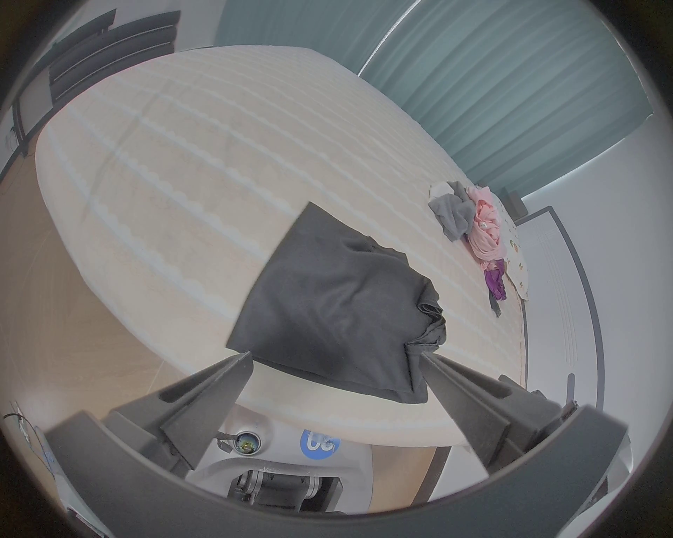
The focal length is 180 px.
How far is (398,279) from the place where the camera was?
0.28 m

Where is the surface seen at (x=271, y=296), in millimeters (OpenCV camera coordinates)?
(-69, 29, 185)

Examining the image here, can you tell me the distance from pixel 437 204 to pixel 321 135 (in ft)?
1.16

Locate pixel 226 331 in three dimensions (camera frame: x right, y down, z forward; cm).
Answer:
(-11.2, 6.3, 16.2)

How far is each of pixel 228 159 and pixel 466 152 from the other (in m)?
1.74

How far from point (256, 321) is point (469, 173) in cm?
190.6

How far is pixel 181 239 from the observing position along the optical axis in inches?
6.43

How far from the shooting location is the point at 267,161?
25.2cm

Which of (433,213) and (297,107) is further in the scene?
(433,213)

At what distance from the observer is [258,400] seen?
0.515ft

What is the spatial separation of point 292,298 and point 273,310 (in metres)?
0.02

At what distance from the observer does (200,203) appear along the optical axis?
0.18 m

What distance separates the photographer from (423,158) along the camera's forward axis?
0.61 metres

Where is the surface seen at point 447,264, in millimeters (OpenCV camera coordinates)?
(276, -12, 411)

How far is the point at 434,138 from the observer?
3.845ft

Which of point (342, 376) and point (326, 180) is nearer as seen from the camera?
point (342, 376)

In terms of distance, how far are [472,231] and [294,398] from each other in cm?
60.5

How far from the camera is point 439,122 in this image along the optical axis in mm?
1047

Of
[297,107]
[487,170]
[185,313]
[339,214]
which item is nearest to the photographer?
[185,313]

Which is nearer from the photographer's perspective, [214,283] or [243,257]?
[214,283]

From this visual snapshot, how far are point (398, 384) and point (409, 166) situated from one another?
1.899 ft

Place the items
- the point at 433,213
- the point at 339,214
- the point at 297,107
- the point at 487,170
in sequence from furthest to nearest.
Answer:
the point at 487,170 → the point at 433,213 → the point at 297,107 → the point at 339,214

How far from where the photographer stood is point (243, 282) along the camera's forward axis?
186 millimetres
